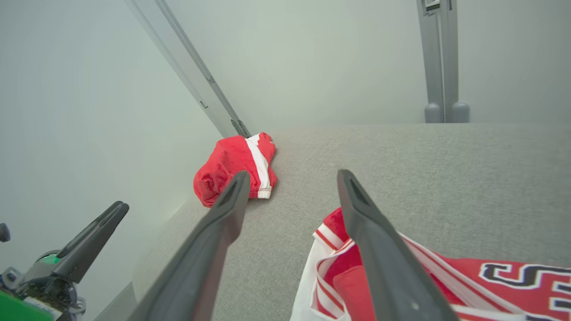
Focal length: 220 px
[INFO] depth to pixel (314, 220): 12.1 in
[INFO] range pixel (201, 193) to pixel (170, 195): 25.9 in
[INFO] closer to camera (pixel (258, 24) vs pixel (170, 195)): pixel (258, 24)
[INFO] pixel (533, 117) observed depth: 19.2 in
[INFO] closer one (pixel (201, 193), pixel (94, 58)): pixel (201, 193)
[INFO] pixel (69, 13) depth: 25.6 in
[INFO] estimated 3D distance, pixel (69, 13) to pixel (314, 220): 38.2 in
